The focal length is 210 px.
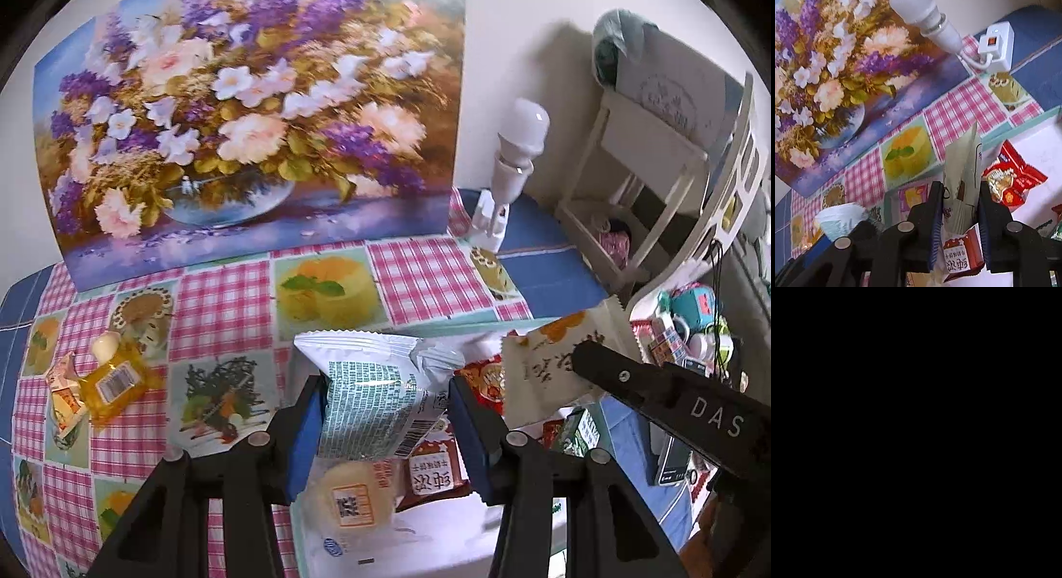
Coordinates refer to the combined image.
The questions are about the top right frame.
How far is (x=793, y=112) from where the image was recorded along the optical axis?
39.9cm

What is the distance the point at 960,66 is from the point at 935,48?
57 mm

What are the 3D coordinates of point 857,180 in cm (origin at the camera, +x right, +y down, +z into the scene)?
(-13.5, 8.0, 43.8)

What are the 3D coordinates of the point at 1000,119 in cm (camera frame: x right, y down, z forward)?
(11.9, -3.5, 28.3)

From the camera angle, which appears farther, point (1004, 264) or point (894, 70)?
point (894, 70)

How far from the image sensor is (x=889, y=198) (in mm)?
327

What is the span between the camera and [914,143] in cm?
37.5

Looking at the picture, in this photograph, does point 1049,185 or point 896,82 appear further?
point 896,82

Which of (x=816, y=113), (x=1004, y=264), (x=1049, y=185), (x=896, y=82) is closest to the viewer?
(x=1004, y=264)

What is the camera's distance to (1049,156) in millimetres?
215

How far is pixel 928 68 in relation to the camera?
0.353 metres

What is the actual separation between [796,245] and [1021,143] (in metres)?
0.681

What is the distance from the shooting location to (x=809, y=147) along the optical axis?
45.6 cm

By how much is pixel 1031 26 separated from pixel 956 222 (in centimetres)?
40.7

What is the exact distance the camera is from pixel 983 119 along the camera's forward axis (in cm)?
30.3

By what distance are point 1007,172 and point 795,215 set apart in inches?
27.01

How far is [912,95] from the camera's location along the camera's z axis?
0.385m

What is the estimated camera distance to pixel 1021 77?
29.0 centimetres

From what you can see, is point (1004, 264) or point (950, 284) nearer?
point (1004, 264)

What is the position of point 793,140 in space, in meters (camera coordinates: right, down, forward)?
(-0.307, -0.002, 0.443)

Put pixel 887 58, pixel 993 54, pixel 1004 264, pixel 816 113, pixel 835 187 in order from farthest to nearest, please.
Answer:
pixel 835 187
pixel 816 113
pixel 887 58
pixel 993 54
pixel 1004 264

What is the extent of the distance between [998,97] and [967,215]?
246 mm

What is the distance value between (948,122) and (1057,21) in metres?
0.302
